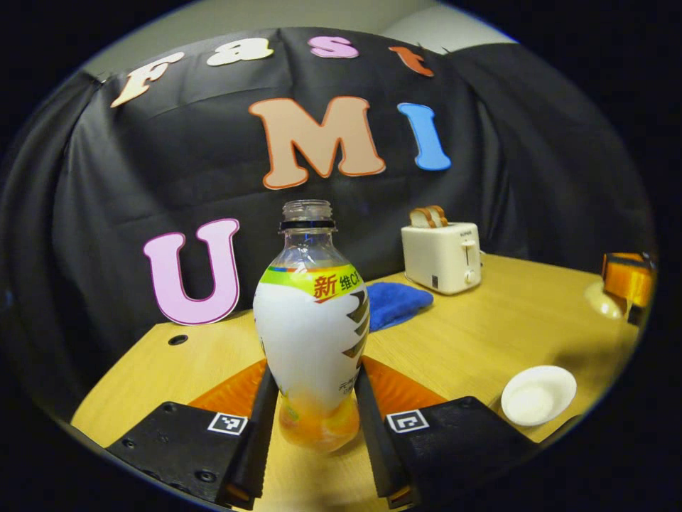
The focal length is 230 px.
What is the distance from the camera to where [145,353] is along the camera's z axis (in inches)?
12.56

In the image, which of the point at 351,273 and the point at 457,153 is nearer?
the point at 351,273

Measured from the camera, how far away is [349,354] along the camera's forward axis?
3.69 inches

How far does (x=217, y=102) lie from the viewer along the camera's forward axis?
1.444ft

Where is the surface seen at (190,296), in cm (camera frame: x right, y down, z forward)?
(-40.1, 12.4, 50.3)

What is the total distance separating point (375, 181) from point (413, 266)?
0.29 m

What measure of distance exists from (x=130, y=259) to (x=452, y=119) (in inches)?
48.83

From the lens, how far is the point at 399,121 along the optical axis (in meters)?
0.64

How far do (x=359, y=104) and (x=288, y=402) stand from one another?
31.98 inches

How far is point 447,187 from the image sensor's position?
69.4 cm

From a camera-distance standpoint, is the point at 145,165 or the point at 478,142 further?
the point at 478,142

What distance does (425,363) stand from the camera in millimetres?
262

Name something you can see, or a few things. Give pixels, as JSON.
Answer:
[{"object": "open white teacup", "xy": [538, 395]}, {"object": "uncapped water bottle", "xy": [310, 335]}]

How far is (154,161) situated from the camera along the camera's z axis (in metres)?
0.41

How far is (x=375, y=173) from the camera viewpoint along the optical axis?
62.6 cm

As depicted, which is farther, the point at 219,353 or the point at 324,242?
the point at 219,353

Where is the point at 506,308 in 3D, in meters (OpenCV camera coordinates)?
(0.322, 0.109, 0.342)

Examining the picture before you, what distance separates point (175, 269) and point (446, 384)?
2.020 feet
